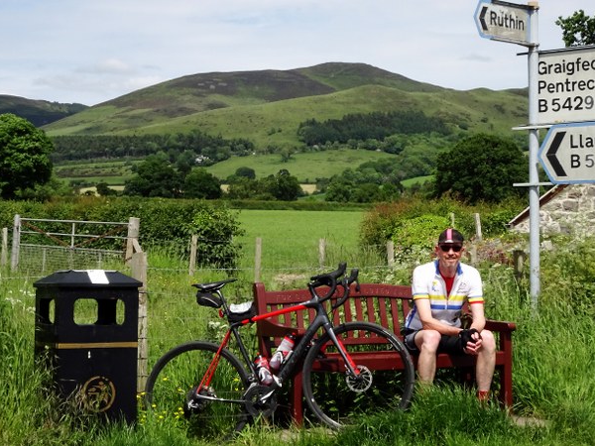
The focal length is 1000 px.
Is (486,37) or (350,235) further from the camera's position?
(350,235)

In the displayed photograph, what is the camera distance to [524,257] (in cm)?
1033

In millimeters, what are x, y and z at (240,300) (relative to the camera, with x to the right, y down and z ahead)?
(-563, 769, 9913)

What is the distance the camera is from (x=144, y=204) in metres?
28.4

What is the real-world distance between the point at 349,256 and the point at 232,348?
37.1ft

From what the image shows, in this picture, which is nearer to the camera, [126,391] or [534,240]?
[126,391]

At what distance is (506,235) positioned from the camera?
18.7m

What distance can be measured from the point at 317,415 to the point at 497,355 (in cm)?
152

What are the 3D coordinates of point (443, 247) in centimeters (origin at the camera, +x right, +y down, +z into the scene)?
(113, 19, 772)

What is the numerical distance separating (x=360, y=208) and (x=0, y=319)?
2801 inches

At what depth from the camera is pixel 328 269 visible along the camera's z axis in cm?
1630

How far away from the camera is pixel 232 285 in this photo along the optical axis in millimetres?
13901

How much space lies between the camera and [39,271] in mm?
22421

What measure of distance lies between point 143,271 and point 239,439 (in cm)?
186

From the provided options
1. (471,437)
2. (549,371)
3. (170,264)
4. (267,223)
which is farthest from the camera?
(267,223)

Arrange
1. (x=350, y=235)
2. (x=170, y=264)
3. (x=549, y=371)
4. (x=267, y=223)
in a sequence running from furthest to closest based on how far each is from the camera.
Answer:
1. (x=267, y=223)
2. (x=350, y=235)
3. (x=170, y=264)
4. (x=549, y=371)

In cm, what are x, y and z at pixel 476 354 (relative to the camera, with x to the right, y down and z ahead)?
(137, 101, 764)

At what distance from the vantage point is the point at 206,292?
7.87 metres

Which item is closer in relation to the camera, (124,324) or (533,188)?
(124,324)

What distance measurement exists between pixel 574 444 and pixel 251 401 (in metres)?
2.31

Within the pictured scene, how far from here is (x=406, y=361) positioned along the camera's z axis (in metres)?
7.41

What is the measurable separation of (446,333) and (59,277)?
115 inches

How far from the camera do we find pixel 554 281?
9848 mm
